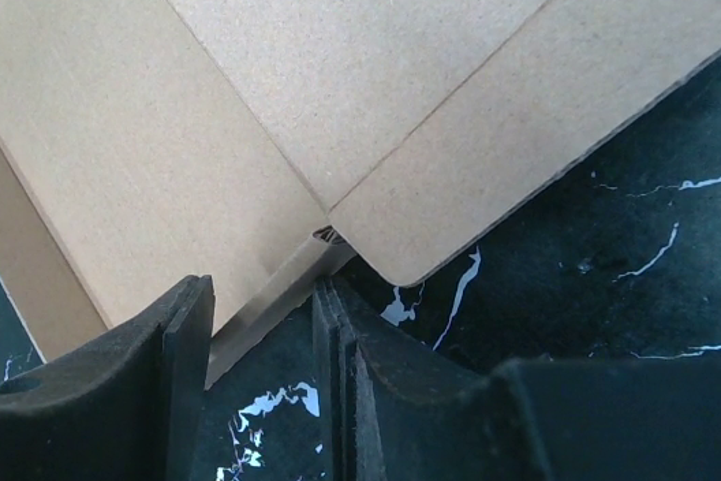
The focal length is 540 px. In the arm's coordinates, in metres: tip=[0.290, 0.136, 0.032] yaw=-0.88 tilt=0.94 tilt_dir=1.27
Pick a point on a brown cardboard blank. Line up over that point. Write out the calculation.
Brown cardboard blank: pixel (59, 314)
Going straight down, the gripper lands at: (260, 285)
Offset right in the picture ≈ -0.105 m
Offset up in the picture ≈ -0.028 m
Picture right, in the arm's axes = (cos(yaw), sin(yaw)) = (cos(-0.88), sin(-0.88)) = (0.637, -0.771)
Picture up, in the arm's axes = (-sin(yaw), cos(yaw)) = (0.771, 0.637)
Move = offset right × picture right + offset up × picture up = -0.105 × (0.637, -0.771) + (-0.028) × (0.771, 0.637) = (-0.088, 0.063) m
Target = tip + move = (0.290, 0.136) + (-0.088, 0.063) = (0.202, 0.199) m
Distance to move = √((-0.088)² + 0.063²) = 0.108 m
Already lined up (within 0.02 m)? 0.108 ≥ 0.02, so no
